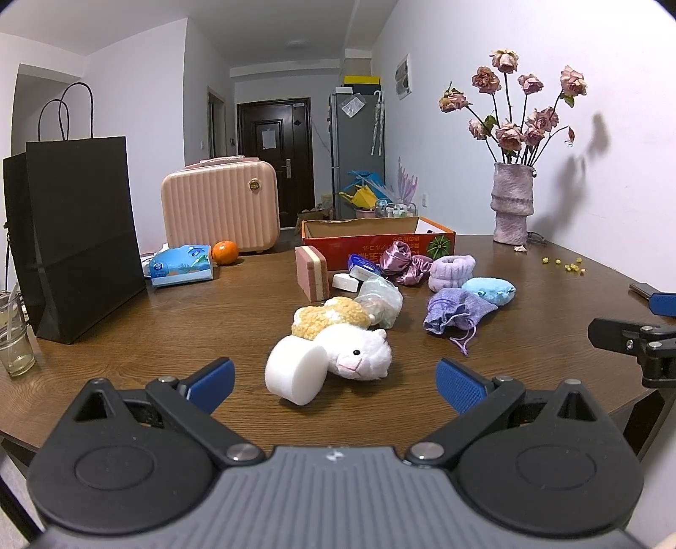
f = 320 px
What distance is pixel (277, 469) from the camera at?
~5.4 cm.

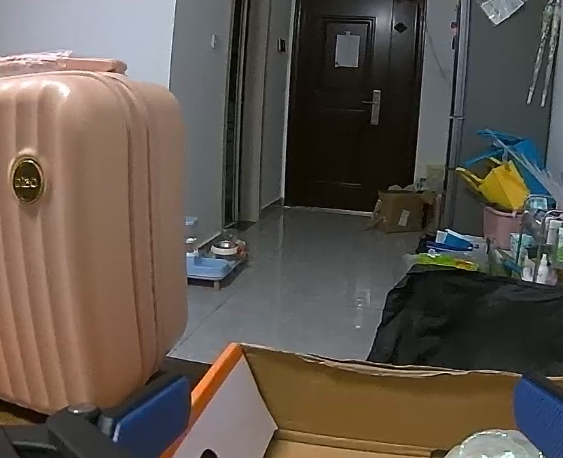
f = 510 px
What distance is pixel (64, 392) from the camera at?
~30.1 cm.

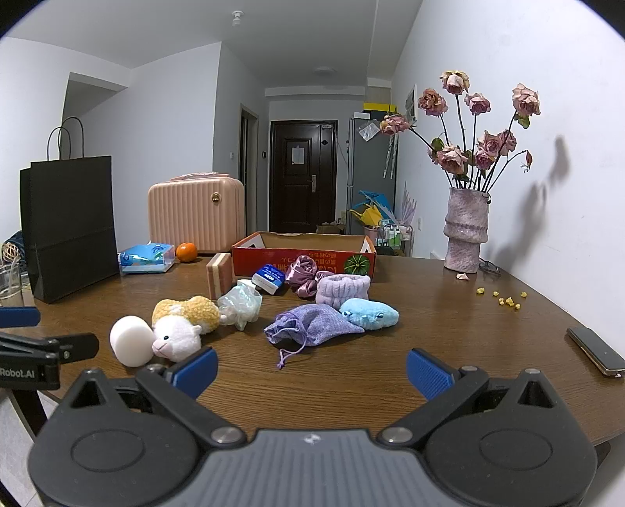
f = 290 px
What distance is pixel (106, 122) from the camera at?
~266.6 cm.

